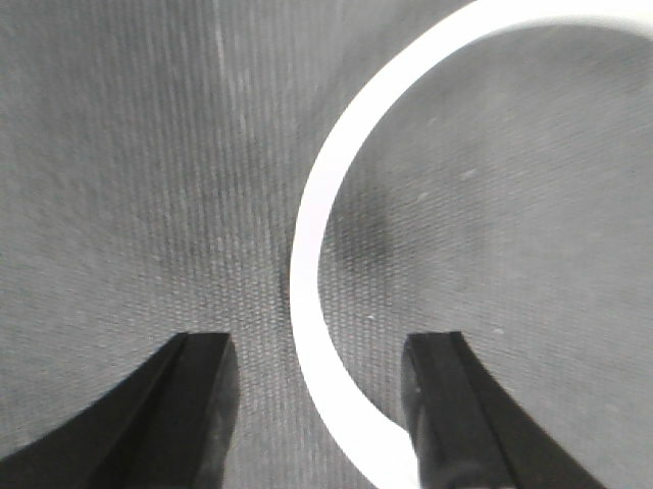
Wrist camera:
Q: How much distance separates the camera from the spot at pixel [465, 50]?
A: The depth is 14.8 cm.
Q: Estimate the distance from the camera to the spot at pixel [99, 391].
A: Somewhere near 17.2 cm.
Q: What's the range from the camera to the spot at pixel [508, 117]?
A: I'd say 15.2 cm.
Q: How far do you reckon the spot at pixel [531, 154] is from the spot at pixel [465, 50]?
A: Approximately 3.7 cm.
